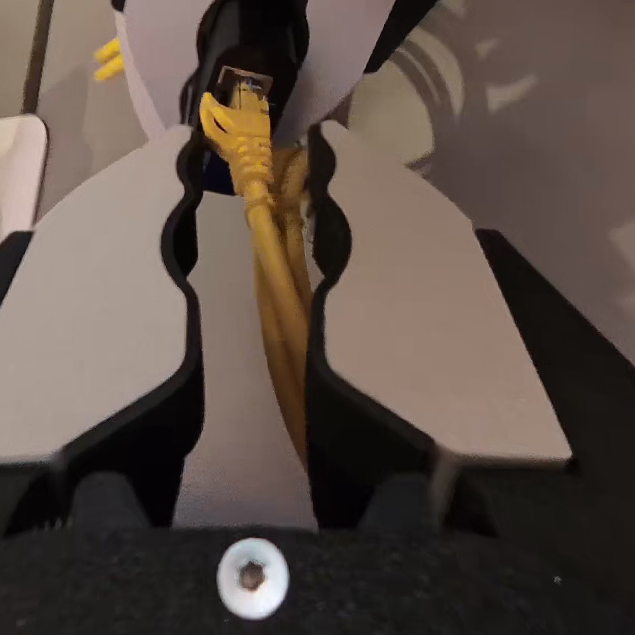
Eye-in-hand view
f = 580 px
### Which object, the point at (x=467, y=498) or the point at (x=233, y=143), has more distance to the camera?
the point at (x=233, y=143)

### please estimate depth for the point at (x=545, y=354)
about 7.9 cm

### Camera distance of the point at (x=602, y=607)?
about 5.7 cm

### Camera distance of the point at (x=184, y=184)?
about 10.0 cm

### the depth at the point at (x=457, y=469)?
about 6.9 cm

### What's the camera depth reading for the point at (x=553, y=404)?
about 7.5 cm

